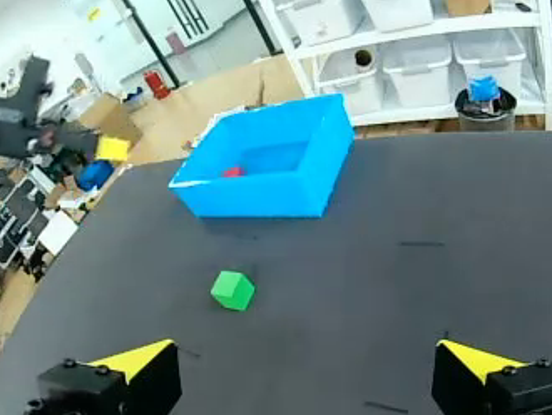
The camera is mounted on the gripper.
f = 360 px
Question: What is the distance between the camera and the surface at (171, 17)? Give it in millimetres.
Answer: 3672 mm

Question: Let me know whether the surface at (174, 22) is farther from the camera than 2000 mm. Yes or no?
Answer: yes

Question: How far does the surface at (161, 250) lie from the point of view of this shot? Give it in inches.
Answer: 20.6 in

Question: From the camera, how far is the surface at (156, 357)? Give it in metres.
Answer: 0.091 m

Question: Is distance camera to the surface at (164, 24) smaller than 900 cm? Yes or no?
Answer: yes

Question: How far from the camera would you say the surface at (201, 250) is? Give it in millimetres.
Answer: 477 mm

